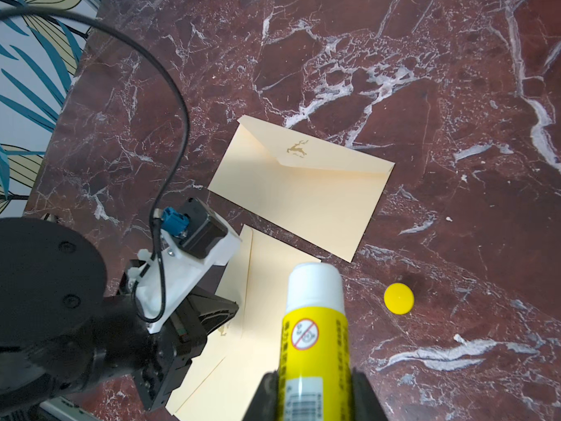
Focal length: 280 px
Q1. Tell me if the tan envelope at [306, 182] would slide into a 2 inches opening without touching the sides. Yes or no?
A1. No.

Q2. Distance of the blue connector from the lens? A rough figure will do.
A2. Around 7 inches.

